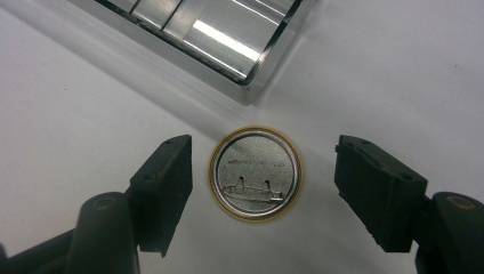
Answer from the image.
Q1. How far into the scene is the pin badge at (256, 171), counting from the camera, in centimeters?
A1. 11.8 cm.

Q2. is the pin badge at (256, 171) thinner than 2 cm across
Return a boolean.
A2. false

